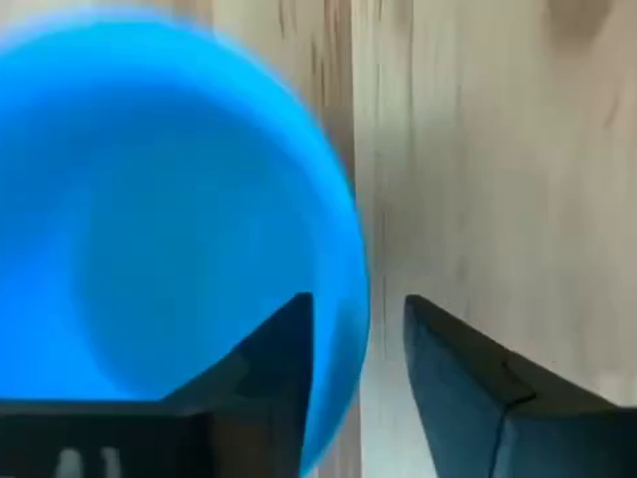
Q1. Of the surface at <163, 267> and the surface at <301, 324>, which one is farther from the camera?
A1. The surface at <163, 267>, I'd say.

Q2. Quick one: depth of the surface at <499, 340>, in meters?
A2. The depth is 0.130 m.

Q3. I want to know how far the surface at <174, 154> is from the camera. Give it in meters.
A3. Approximately 0.135 m.

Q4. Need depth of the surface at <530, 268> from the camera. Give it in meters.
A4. About 0.129 m.

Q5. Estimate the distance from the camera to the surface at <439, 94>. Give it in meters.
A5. That's 0.133 m.

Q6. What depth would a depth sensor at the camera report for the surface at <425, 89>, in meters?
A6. I'd estimate 0.133 m.

